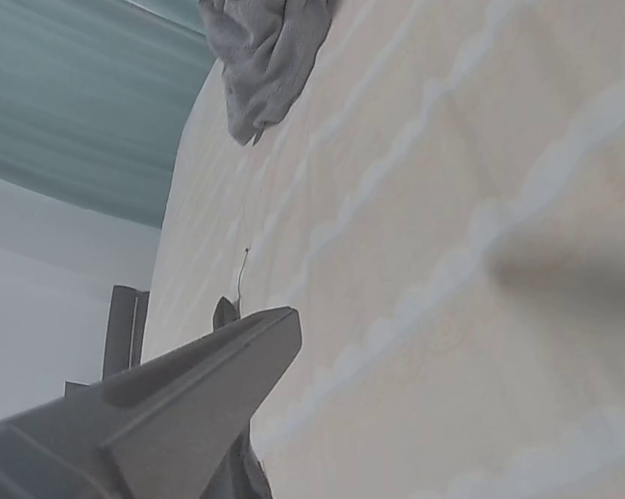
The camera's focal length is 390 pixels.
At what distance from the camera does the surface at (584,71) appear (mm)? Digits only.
96
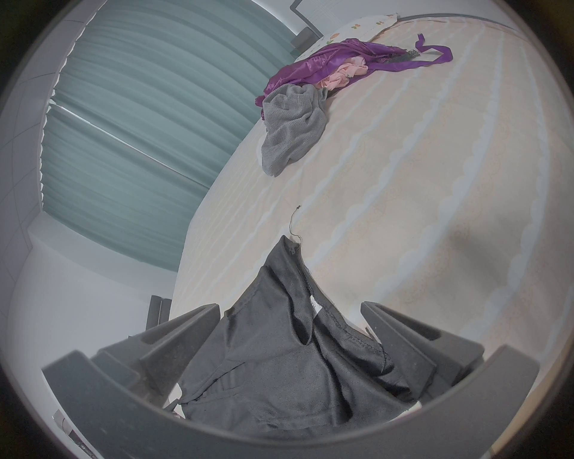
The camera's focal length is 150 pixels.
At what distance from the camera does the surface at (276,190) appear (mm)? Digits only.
313
